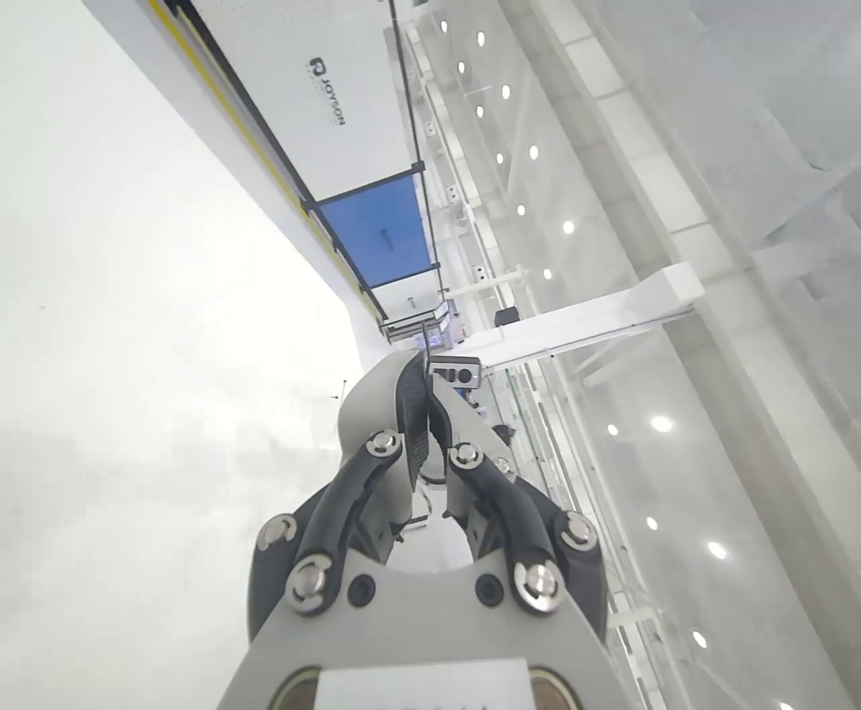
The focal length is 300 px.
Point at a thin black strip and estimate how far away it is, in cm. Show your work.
Position in the image: (417, 166)
Edges: (308, 208), (424, 164)
Span in pixels = √((424 − 308)² + (208 − 164)²) = 124 px
Physical span ≈ 92.4 cm
Distance = focal length × physical span / span in pixels = 300 × 92.4 / 124 = 223.5 cm
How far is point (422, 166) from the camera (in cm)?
223.7
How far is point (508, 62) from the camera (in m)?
4.868
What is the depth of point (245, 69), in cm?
148.1
